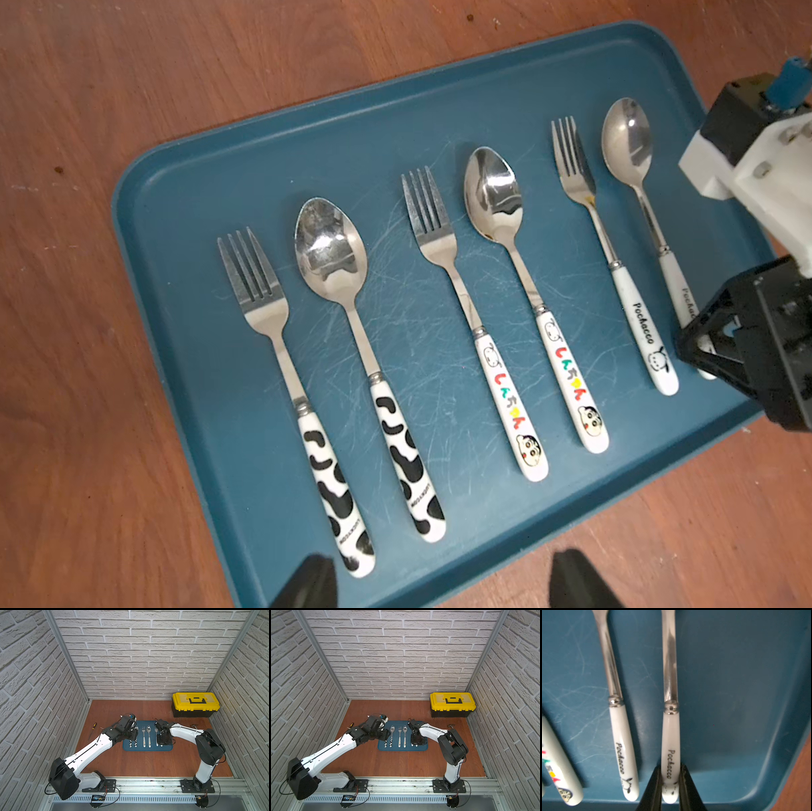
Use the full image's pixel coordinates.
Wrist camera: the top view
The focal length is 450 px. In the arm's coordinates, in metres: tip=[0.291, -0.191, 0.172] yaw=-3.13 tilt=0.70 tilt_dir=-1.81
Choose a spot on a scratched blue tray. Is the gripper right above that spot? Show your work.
Scratched blue tray: at (204, 189)
Going straight down, the gripper lands at: (396, 466)
Error right in the image ~ -0.109 m
Error up in the image ~ 0.141 m
Image right, in the arm's axes = (cos(yaw), sin(yaw)) = (cos(-3.13), sin(-3.13)) = (-1.000, -0.012)
Image up, in the arm's axes = (-sin(yaw), cos(yaw)) = (0.012, -1.000)
Move = error right * image right + error up * image up = -0.109 * (-1.000, -0.012) + 0.141 * (0.012, -1.000) = (0.111, -0.140) m
New position = tip + move = (0.291, -0.191) + (0.111, -0.140) = (0.402, -0.331) m
Length of the move = sqrt(0.111**2 + (-0.140)**2) = 0.179 m
Lined up (within 0.02 m)? 0.179 >= 0.02, so no
